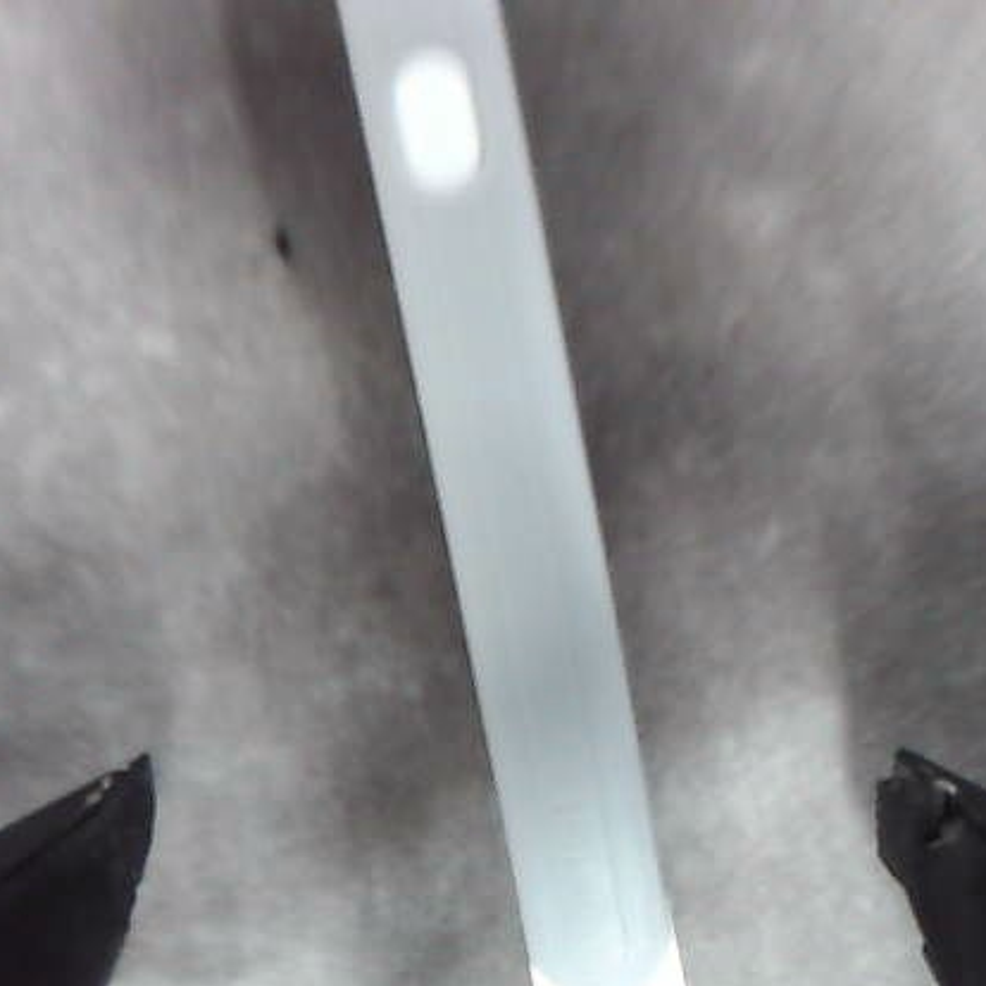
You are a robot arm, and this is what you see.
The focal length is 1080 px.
[INFO] gripper-frame offset to the handle at (518,620) (millimeters; count right and down and forward as positive): -1, -17, +15
